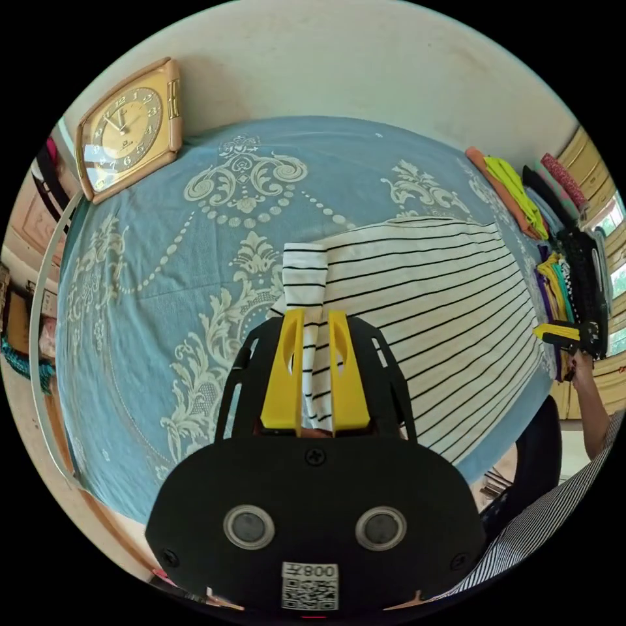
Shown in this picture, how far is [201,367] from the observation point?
252 millimetres

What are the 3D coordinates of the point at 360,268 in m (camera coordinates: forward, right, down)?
(0.293, 0.077, -0.082)

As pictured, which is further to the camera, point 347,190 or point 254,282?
point 347,190

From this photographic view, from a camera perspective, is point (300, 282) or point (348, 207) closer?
point (300, 282)

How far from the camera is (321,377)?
25.3cm

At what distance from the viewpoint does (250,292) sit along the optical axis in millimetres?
287

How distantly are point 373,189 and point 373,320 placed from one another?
1.103 ft

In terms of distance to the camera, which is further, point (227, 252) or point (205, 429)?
point (227, 252)

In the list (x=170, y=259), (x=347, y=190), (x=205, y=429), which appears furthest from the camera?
(x=347, y=190)

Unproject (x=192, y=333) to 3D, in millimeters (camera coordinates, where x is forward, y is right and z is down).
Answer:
(262, -203, 26)

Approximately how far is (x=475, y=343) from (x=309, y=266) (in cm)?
36.8

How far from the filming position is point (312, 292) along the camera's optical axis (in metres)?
0.272

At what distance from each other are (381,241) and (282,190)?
0.799ft

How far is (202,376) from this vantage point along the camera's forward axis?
0.816 feet

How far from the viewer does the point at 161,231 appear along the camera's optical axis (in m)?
0.300

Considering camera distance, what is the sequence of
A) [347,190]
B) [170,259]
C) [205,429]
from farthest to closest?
[347,190] > [170,259] > [205,429]

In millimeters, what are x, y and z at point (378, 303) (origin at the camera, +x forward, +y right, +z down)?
(283, 103, -23)

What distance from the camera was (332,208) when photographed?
13.50 inches

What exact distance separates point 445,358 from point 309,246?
316mm

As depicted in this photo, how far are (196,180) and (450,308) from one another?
2.209ft

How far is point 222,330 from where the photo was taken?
0.268 m

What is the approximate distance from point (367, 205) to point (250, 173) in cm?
29.7

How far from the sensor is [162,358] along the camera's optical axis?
0.245m
